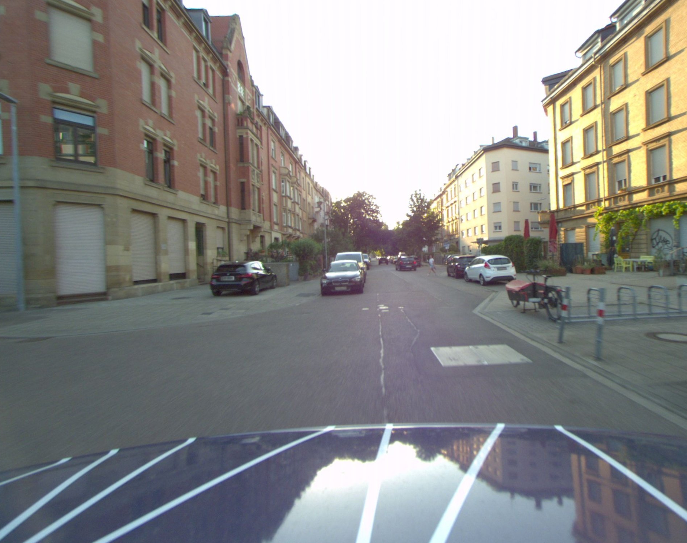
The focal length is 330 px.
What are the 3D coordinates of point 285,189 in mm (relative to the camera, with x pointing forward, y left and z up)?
(39676, 6354, 9635)

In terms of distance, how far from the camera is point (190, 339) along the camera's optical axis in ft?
25.9

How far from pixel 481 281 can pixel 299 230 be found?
32591 mm

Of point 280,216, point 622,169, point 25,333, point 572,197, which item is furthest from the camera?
point 280,216

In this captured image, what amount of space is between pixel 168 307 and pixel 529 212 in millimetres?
45908

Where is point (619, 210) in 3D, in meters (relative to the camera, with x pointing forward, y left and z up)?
(19.55, -18.69, 4.10)

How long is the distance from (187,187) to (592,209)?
2751 centimetres

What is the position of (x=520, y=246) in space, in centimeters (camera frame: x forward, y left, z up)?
(2082, -1216, 167)

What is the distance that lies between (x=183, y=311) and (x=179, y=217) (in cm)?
874

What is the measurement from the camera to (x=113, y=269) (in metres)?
14.6

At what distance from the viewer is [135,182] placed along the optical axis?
51.3 ft

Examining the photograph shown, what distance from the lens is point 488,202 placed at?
44.2 meters

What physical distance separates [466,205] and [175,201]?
47.7 metres

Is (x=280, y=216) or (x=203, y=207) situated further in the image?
(x=280, y=216)

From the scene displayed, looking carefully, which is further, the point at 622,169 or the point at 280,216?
the point at 280,216

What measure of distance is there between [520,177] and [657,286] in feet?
122

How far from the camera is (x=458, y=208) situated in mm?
59588

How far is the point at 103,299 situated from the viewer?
1452 cm

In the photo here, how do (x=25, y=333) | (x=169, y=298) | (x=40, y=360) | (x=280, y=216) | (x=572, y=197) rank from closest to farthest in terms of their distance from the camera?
(x=40, y=360) → (x=25, y=333) → (x=169, y=298) → (x=572, y=197) → (x=280, y=216)

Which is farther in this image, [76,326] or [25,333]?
[76,326]

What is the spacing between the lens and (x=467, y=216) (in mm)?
54769

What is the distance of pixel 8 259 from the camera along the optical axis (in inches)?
531

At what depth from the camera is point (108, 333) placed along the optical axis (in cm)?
959
